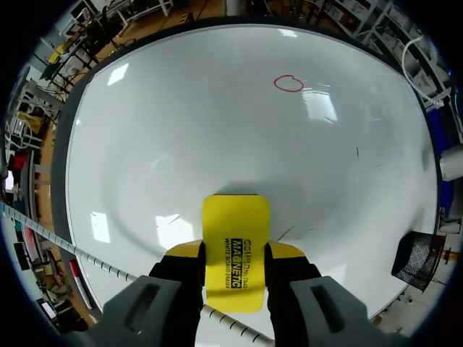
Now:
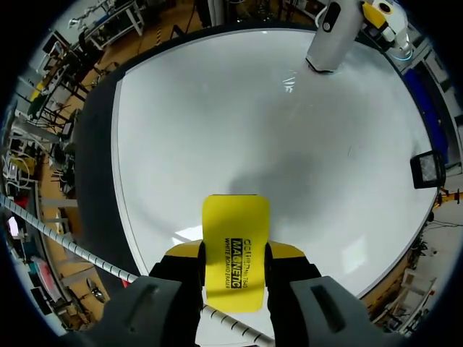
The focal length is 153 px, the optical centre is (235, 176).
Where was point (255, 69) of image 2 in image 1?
[185, 85]
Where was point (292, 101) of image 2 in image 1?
[211, 142]
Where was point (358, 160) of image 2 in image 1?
hidden
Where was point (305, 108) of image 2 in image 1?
[227, 157]
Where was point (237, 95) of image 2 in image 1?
[148, 127]
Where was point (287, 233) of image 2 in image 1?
hidden
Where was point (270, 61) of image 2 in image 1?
[214, 73]
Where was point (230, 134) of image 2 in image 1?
[127, 179]
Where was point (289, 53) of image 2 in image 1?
[252, 59]
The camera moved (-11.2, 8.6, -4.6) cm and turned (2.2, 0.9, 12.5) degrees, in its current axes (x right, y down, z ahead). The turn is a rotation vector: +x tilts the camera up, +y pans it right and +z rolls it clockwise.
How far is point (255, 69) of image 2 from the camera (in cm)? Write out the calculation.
Match in image 1: (185, 85)
Lens distortion: too large to triangulate
Estimated depth: about 19.6 cm
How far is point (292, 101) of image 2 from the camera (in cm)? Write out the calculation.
Match in image 1: (211, 142)
Lens distortion: too large to triangulate
Estimated depth: about 18.6 cm
